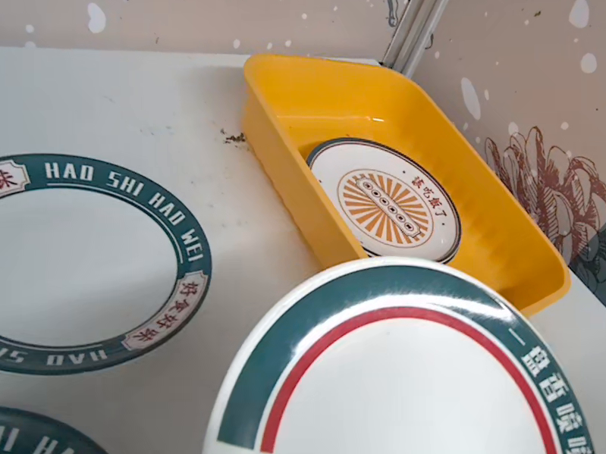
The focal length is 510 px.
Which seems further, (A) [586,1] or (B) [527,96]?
(B) [527,96]

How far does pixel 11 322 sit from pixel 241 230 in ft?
0.584

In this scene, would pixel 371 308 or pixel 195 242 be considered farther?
pixel 195 242

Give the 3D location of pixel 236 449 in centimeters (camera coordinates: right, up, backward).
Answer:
(-2.2, -7.7, -19.9)

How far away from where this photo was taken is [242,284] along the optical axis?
17.48 inches

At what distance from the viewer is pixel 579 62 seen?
621 mm

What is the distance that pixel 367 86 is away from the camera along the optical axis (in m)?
0.647

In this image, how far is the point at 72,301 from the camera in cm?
38.6

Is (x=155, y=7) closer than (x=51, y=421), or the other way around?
(x=51, y=421)

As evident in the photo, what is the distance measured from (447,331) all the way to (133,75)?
0.455m

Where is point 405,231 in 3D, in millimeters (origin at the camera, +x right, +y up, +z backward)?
(111, -4, -533)

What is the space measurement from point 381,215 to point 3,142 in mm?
319

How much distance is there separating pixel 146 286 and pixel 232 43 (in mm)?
389

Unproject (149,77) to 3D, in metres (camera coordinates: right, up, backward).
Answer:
(-0.149, 0.144, -0.592)

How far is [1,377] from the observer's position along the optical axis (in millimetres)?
344

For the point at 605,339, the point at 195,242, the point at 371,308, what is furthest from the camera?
the point at 605,339

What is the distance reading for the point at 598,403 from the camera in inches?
18.74

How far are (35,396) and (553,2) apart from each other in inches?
26.78

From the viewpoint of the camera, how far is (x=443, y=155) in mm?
618

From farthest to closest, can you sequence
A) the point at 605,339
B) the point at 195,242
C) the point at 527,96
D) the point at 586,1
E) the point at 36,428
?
the point at 527,96 > the point at 586,1 > the point at 605,339 > the point at 195,242 > the point at 36,428

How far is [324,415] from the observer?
0.220 meters

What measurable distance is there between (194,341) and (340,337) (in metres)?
0.190

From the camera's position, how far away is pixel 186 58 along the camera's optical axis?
2.094 feet
